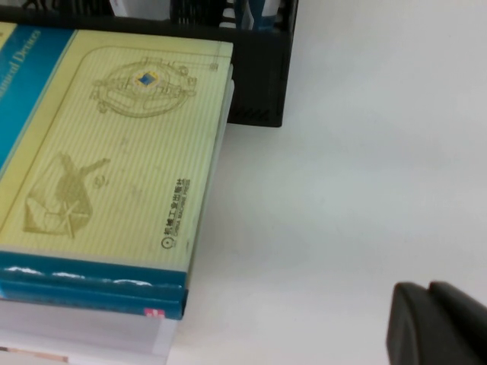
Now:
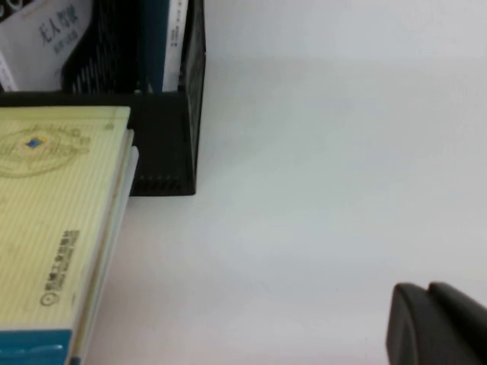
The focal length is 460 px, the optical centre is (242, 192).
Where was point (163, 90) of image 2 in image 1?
[263, 13]
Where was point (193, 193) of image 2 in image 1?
[279, 126]
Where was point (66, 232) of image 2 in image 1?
[179, 180]
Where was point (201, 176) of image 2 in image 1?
[288, 107]
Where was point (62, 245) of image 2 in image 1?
[176, 193]
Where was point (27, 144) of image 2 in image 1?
[140, 79]
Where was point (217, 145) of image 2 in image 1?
[307, 72]
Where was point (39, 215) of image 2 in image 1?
[155, 160]
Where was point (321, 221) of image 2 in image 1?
[401, 170]
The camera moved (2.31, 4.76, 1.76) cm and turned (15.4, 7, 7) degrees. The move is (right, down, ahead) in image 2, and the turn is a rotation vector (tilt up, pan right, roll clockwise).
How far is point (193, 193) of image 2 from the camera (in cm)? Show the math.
In image 1: (279, 126)
Lens distortion: small
With the camera's turn undone = (279, 126) rotated by (-15.4, -7, -7) degrees = (222, 250)
Disparity in y = 250 - 193 = 57 px
Pixels from centre = 250 - 192 = 58 px
Depth = (focal length · move down - pixels from centre · move ahead) / disparity = (460 · 4.76 - 58 · 1.76) / 57 = (2189.6 - 102.08) / 57 = 2087.52 / 57 = 36.6 cm
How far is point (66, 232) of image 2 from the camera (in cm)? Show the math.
In image 1: (179, 180)
Lens distortion: small
With the camera's turn undone = (179, 180) rotated by (-15.4, -7, -7) degrees = (124, 319)
Disparity in y = 319 - 232 = 87 px
Pixels from centre = 319 - 192 = 127 px
Depth = (focal length · move down - pixels from centre · move ahead) / disparity = (460 · 4.76 - 127 · 1.76) / 87 = (2189.6 - 223.52) / 87 = 1966.08 / 87 = 22.6 cm
